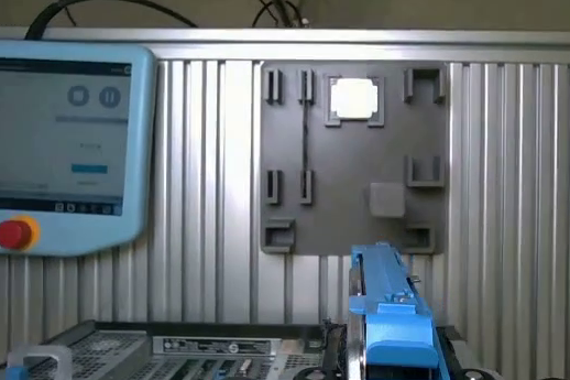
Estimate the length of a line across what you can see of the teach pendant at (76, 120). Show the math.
Actual size ≈ 22.5 cm
Endpoints: (76, 43), (76, 256)
Size in pixels = 256 - 43 = 213 px
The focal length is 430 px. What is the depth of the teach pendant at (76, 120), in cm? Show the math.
Distance = focal length × actual size / size in pixels = 430 × 22.5 / 213 = 45.4 cm
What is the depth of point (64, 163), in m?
0.458
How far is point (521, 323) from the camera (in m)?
0.489
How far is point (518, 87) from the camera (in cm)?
49.1
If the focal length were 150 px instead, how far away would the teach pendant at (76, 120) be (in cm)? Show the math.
Distance = focal length × actual size / size in pixels = 150 × 22.5 / 213 = 15.8 cm
